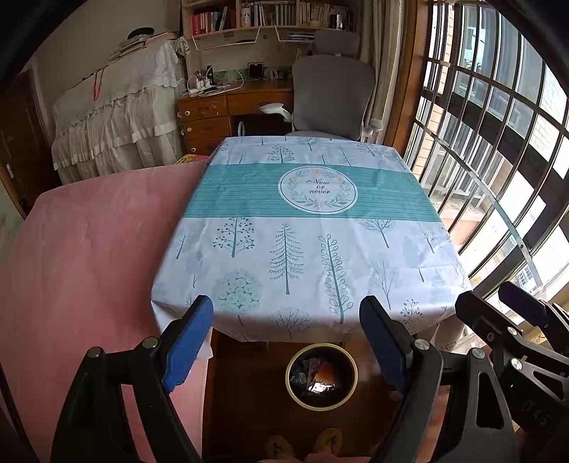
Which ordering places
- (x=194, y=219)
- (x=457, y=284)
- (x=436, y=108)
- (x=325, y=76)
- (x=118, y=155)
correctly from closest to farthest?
(x=457, y=284) → (x=194, y=219) → (x=436, y=108) → (x=325, y=76) → (x=118, y=155)

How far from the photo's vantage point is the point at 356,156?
692 mm

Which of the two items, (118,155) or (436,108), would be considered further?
(118,155)

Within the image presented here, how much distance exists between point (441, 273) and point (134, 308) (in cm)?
74.4

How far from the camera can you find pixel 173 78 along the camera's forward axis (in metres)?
1.114

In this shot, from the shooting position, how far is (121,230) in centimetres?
64.4

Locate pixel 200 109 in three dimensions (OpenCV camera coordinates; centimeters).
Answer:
(-56.0, -87.1, 121.6)

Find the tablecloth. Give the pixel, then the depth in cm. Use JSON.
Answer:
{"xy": [306, 249], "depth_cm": 43.3}

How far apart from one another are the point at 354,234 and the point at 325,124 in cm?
101.0

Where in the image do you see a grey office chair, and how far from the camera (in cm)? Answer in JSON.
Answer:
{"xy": [333, 96], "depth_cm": 106.3}

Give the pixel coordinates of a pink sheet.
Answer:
(89, 249)

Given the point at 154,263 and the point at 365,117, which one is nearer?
the point at 154,263

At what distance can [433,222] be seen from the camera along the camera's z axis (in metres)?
0.481

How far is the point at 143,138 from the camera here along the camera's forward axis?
123.5 centimetres

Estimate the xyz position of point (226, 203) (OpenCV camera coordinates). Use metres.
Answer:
(-0.139, -0.089, 0.521)

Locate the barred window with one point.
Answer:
(498, 125)

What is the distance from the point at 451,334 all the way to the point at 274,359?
2.414 ft

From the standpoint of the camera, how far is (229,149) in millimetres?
705

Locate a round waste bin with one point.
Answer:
(295, 395)

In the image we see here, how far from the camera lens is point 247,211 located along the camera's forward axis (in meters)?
0.501

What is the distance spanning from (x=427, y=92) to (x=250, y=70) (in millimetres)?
1309

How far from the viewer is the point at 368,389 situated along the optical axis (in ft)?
2.525

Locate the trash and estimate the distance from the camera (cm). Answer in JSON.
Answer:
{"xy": [318, 381], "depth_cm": 74.4}
